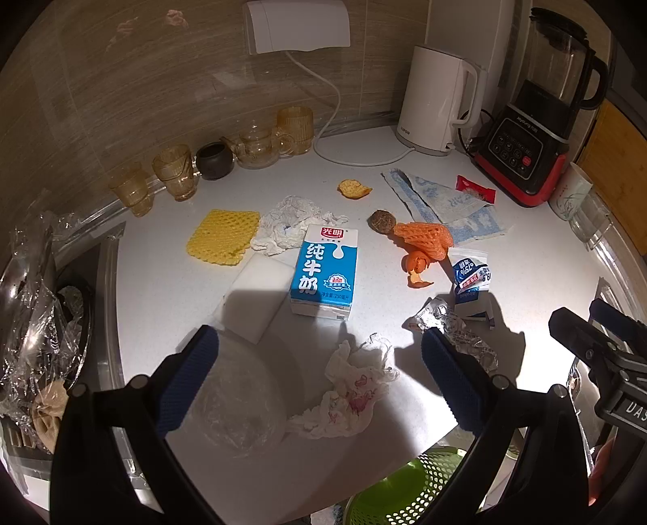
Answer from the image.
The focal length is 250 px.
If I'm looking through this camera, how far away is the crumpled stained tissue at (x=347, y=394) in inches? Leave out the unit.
8.5
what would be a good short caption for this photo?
messy kitchen counter with scattered trash
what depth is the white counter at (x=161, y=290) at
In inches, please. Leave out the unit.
11.7
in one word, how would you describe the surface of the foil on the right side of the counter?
crumpled
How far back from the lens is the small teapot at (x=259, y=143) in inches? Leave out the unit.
16.4
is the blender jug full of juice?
no, the blender jug looks empty.
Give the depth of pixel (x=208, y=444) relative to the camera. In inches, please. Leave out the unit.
7.5
